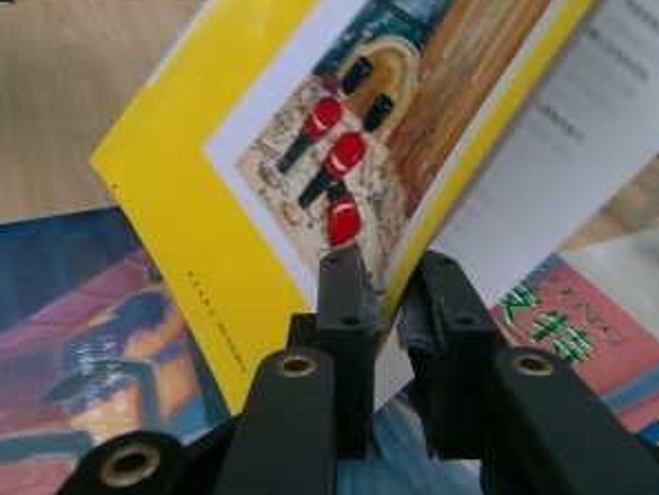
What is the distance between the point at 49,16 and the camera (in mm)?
414

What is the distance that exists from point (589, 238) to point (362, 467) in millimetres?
263

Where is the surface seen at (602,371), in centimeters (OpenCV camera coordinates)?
(10.0, 4.5, 17.2)

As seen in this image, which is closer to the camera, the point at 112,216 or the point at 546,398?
the point at 546,398

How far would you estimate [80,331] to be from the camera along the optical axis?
0.162 m

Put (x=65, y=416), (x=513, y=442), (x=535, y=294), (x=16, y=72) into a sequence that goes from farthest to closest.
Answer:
1. (x=16, y=72)
2. (x=535, y=294)
3. (x=65, y=416)
4. (x=513, y=442)

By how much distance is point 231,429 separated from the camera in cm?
6.6

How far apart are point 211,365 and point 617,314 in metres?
0.161

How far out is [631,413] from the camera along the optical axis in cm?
16.1

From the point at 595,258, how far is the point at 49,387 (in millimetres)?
309

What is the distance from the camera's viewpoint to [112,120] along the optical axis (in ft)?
1.068

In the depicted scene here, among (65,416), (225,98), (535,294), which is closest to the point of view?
(65,416)

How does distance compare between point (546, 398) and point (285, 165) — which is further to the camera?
point (285, 165)

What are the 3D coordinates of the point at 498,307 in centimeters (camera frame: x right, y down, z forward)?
(6.8, 2.4, 19.3)

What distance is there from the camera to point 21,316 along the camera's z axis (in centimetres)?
16.2

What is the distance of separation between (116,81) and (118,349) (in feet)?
0.888

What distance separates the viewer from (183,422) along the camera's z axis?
0.476 ft

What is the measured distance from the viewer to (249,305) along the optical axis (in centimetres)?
15.6

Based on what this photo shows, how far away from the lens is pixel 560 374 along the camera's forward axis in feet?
0.212

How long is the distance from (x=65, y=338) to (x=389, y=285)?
116 mm

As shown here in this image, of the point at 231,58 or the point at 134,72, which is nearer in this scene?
the point at 231,58

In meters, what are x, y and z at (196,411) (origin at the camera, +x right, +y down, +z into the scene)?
(-0.041, 0.050, 0.148)

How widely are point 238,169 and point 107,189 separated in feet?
0.479
